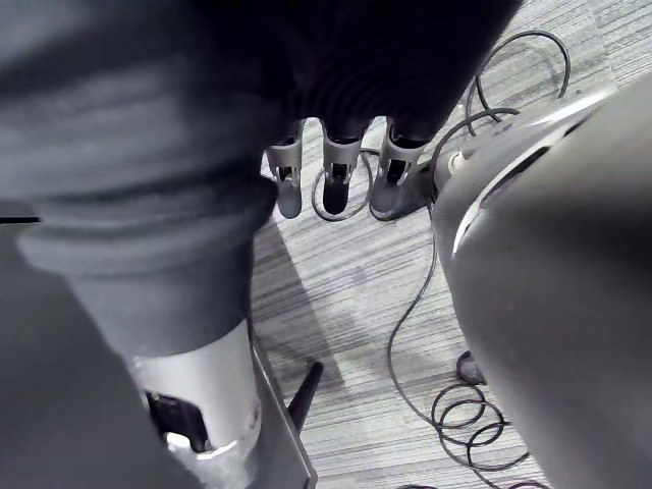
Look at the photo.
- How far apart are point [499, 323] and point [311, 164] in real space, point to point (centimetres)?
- ~51.8 centimeters
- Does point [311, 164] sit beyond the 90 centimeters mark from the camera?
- no
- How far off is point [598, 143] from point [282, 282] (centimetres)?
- ~58.1 centimeters
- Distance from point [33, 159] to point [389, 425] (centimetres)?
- ~73.0 centimeters
